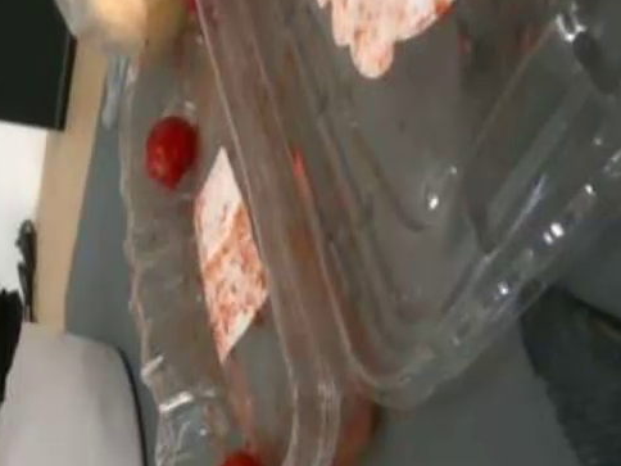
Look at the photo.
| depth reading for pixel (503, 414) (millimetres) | 140 |
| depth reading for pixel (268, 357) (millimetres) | 212 |
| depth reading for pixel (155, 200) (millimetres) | 281 |
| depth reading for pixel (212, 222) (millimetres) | 245 |
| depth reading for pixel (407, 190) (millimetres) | 171 |
